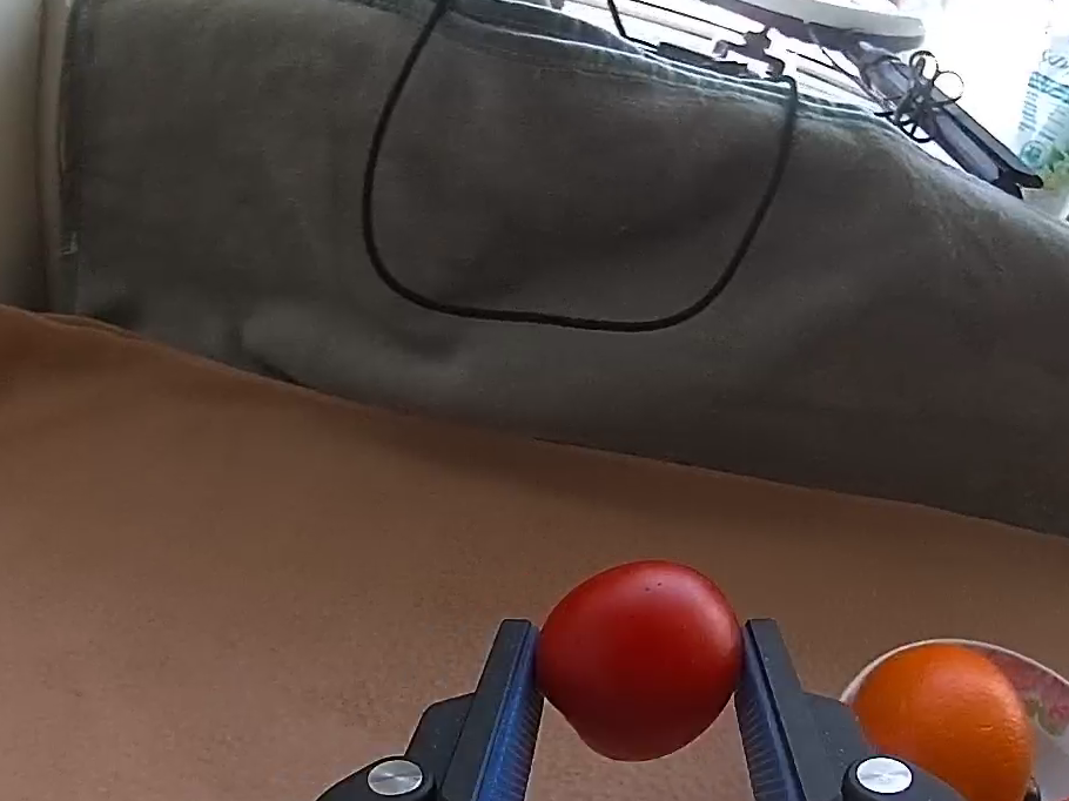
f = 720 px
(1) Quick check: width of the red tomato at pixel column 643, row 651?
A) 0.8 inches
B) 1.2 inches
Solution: B
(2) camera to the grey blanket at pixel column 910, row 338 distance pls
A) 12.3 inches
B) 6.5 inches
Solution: A
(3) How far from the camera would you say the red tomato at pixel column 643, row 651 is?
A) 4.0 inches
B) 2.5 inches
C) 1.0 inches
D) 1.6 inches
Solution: A
